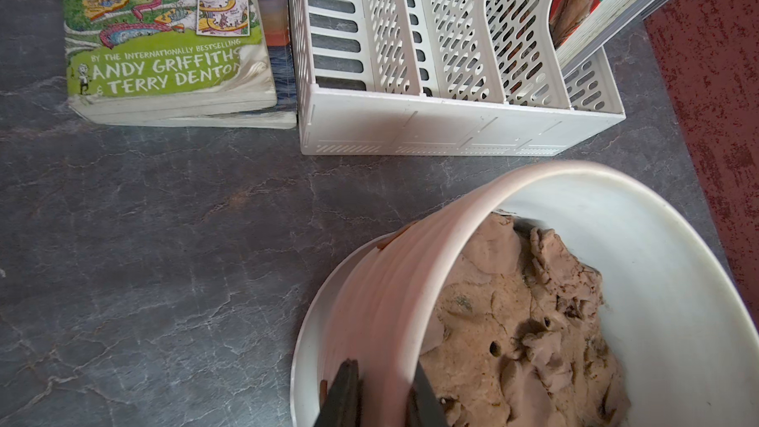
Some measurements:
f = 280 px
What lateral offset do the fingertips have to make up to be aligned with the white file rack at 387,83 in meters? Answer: Estimate: 0.007 m to the right.
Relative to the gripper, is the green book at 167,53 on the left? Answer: Yes.
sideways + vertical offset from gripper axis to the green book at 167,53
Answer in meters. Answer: To center the green book at 167,53 on the tool axis, the gripper moves 0.155 m to the left and 0.093 m up.
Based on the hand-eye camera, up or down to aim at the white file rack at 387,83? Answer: Shift up, then it points at the white file rack at 387,83.
